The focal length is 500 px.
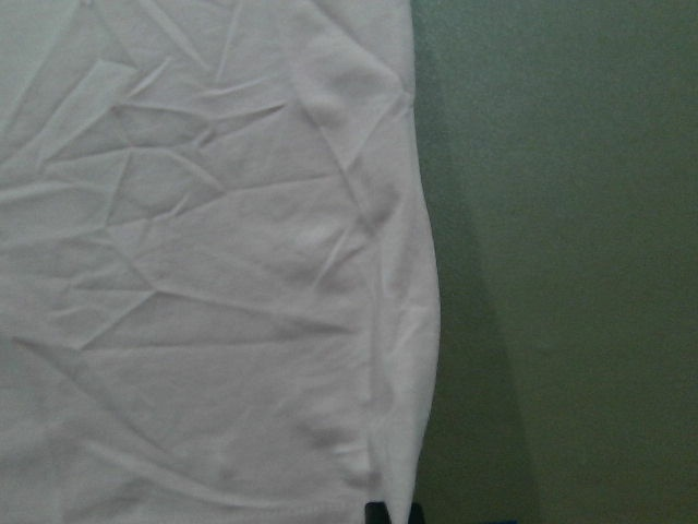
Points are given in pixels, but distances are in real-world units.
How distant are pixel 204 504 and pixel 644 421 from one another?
0.477 ft

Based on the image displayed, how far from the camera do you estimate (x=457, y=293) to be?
6.66 inches

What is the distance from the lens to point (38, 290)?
0.571 feet

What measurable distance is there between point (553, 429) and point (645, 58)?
0.131 m

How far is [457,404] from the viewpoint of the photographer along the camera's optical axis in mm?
165

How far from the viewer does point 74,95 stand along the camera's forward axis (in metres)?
0.180

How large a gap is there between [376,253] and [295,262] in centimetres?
2.8

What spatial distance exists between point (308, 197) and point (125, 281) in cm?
6.9

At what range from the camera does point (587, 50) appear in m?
0.176

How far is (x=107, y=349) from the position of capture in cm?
17.1

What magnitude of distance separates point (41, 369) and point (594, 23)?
22.6 centimetres

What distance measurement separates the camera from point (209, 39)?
180mm

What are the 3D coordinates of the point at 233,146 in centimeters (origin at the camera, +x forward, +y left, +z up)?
(17.6, 4.1, 4.0)

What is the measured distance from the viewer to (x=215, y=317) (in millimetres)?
171

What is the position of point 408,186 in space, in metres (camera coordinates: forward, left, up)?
(0.169, -0.020, 0.025)

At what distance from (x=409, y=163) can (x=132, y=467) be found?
0.137m

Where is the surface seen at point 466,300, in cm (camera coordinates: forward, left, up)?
(16.9, -3.9, -1.4)

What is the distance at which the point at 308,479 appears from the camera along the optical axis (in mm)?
165
